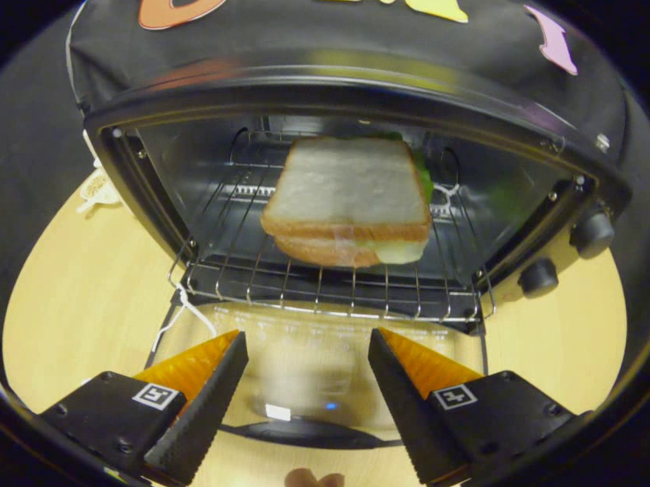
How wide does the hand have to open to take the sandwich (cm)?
Best guess: 9.7 cm.
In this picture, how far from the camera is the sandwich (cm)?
About 14.3 cm from the camera.
